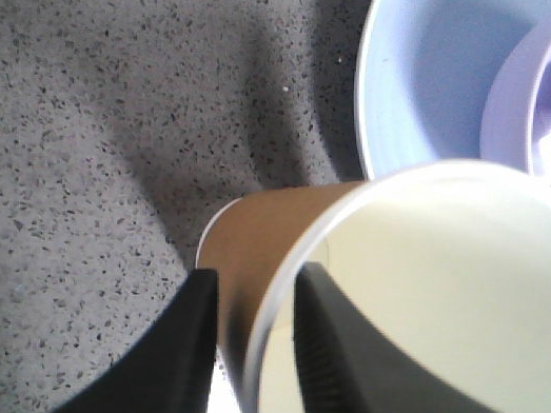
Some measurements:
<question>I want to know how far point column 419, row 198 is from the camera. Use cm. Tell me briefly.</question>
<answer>In camera coordinates, point column 419, row 198 has a depth of 13.5cm.</answer>
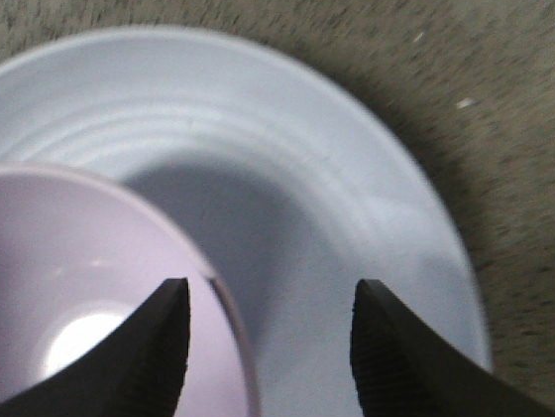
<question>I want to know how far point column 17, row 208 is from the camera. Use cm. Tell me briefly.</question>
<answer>In camera coordinates, point column 17, row 208 has a depth of 14.2cm.</answer>
